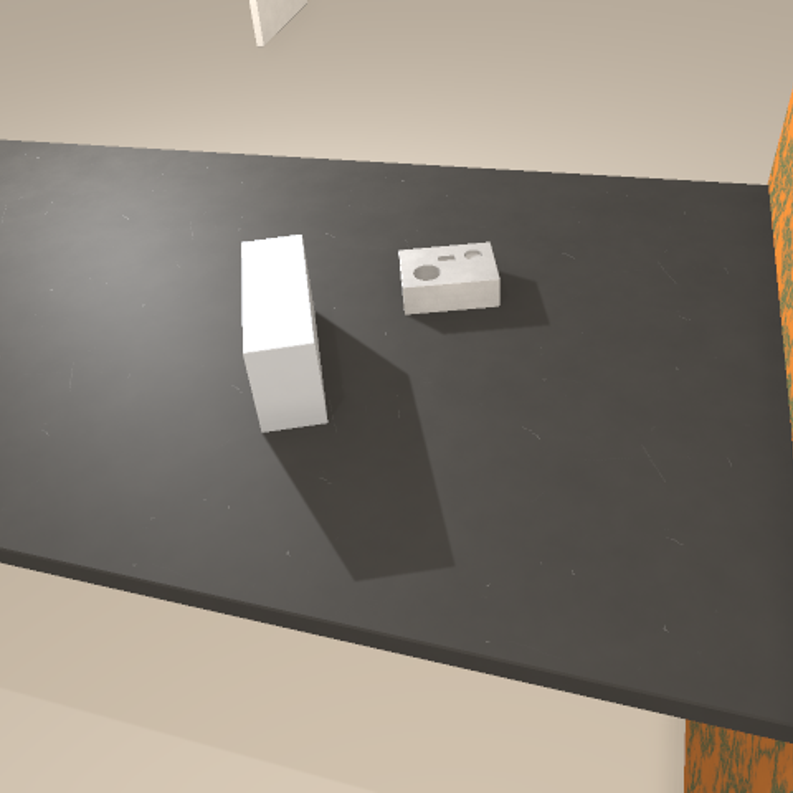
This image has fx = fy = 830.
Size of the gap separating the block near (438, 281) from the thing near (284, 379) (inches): 5
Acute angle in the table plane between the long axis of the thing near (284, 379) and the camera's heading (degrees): 5
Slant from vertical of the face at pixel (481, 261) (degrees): 83
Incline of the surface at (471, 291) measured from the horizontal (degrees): 90
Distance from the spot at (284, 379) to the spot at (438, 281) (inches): 11
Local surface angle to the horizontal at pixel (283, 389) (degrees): 90
